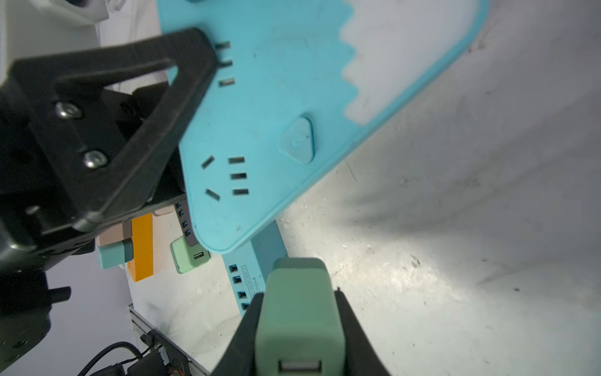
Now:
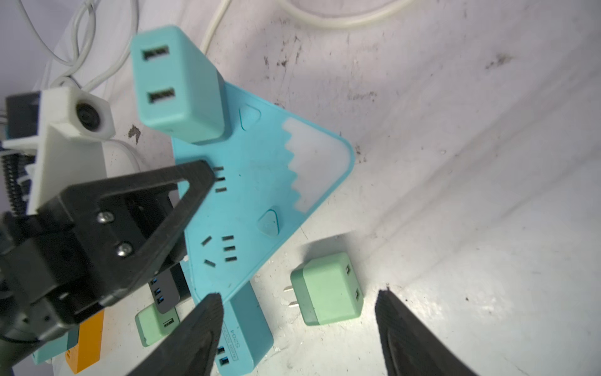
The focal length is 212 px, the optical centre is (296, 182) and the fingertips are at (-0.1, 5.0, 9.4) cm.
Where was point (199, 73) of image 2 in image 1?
out of view
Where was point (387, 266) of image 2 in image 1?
[487, 232]
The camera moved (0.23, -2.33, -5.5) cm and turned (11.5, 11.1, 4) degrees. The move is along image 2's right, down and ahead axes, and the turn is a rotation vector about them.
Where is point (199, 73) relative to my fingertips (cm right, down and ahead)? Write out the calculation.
Match in image 1: out of view, so can't triangulate
Estimated depth ≈ 10.3 cm
Right of the camera ≈ -4.7 cm
Down from the camera ≈ -4.9 cm
Offset = (right, down, depth) - fingertips = (-4.7, -4.9, 10.3) - (-0.1, 5.0, 9.4) = (-4.6, -9.9, 0.9) cm
If I closed now, would that point be between the fingertips? no
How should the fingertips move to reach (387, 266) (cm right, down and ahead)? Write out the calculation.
Match in image 1: (487, 232)
Lens distortion: small
Corrected for the turn = (487, 232) rotated by (-11.5, -11.1, -4) degrees = (435, 258)
Shift in x = 435 - 387 = 48 px
Pixels from centre = 435 - 296 = 139 px
Depth = (focal length * move right - pixels from centre * move ahead) / shift = (212 * 0.23 - 139 * (-5.5)) / 48 = (48.76 - (-764.5)) / 48 = 813.26 / 48 = 16.9 cm
Right of the camera ≈ 7.2 cm
Down from the camera ≈ 6.3 cm
Offset = (right, down, depth) - fingertips = (7.2, 6.3, 16.9) - (-0.1, 5.0, 9.4) = (7.3, 1.3, 7.5) cm
If I closed now, would that point be between the fingertips? no
